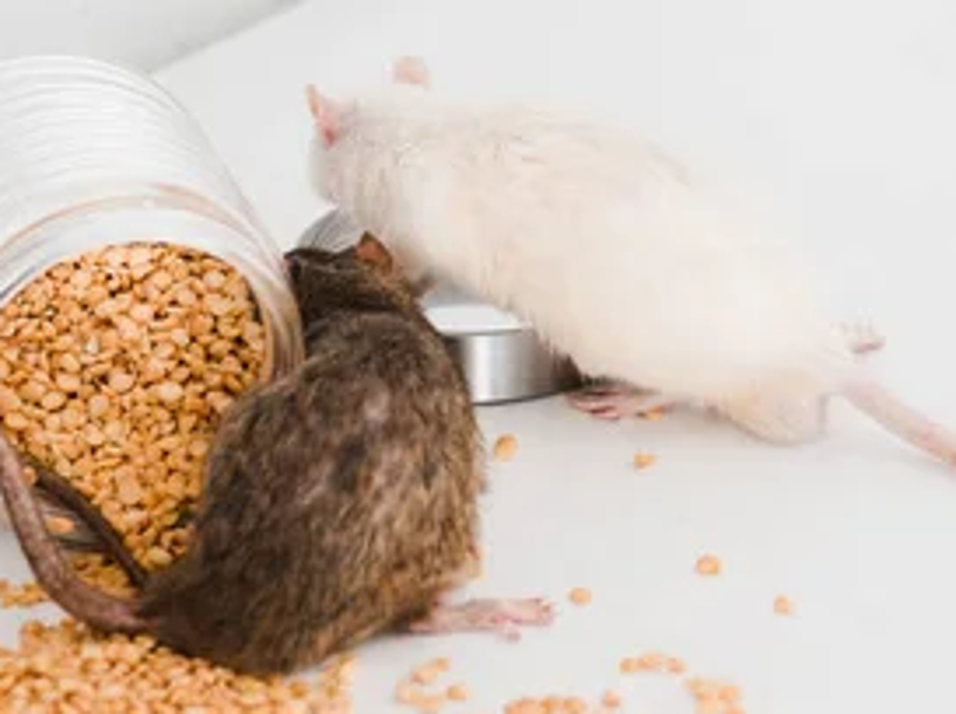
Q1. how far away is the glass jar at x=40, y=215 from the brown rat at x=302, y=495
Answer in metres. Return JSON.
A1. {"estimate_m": 0.11}

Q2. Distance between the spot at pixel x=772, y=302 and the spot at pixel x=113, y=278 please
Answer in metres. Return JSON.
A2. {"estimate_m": 0.19}

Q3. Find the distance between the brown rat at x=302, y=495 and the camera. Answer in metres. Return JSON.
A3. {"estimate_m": 1.18}

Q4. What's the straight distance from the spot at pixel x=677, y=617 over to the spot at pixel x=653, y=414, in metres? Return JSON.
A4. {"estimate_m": 0.12}

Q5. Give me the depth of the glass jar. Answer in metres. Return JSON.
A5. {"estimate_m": 1.21}

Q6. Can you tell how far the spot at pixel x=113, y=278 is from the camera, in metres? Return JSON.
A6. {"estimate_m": 1.24}

